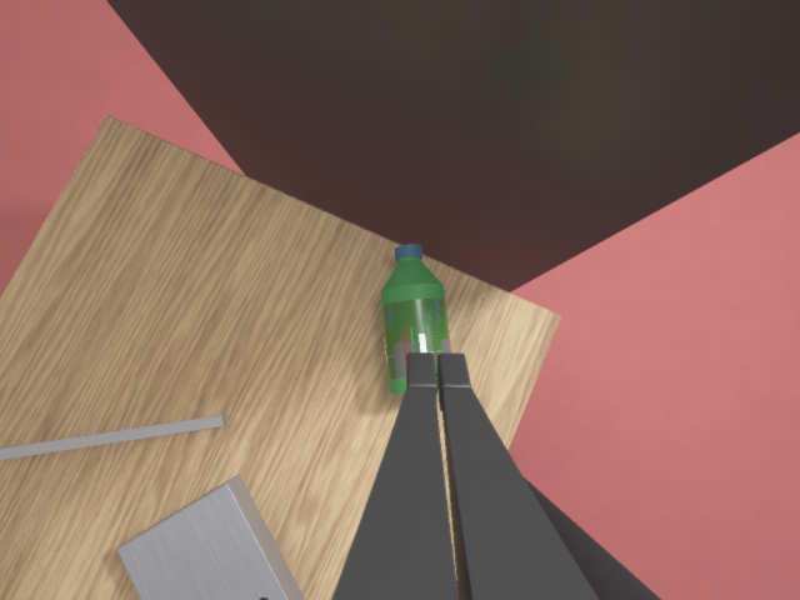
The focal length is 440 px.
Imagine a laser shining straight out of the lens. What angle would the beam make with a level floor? approximately 82°
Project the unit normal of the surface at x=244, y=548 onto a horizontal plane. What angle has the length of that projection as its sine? approximately 0°
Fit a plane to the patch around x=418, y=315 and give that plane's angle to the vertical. approximately 88°
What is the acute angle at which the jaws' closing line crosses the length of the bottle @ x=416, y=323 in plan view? approximately 84°
